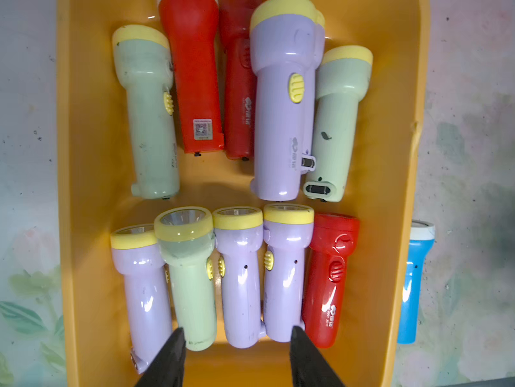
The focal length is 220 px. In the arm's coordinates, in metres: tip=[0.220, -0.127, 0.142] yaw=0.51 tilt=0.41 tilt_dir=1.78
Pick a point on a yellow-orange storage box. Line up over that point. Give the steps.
Yellow-orange storage box: pixel (65, 200)
Where the gripper would land: (223, 260)
Gap right in the image ≈ -0.101 m
Gap up in the image ≈ 0.052 m
Image right, in the arm's axes = (cos(yaw), sin(yaw)) = (cos(0.51), sin(0.51)) = (0.873, 0.488)
Image up, in the arm's axes = (-sin(yaw), cos(yaw)) = (-0.488, 0.873)
Move = gap right × image right + gap up × image up = -0.101 × (0.873, 0.488) + 0.052 × (-0.488, 0.873) = (-0.114, -0.004) m
Target = tip + move = (0.220, -0.127) + (-0.114, -0.004) = (0.106, -0.131) m
Length of the move = √((-0.114)² + (-0.004)²) = 0.114 m
Already lined up (within 0.02 m)? 0.114 ≥ 0.02, so no
